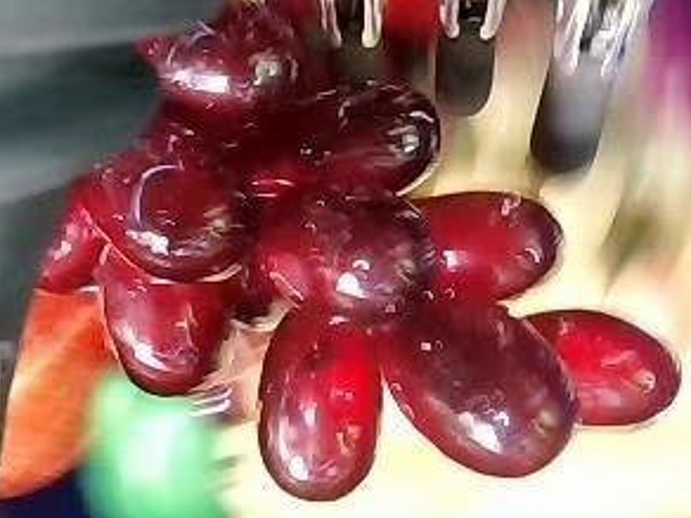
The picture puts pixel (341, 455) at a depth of 10.9 cm.
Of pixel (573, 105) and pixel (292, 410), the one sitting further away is pixel (573, 105).
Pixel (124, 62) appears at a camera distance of 5.5 cm.
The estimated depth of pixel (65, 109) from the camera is 5.2 cm.
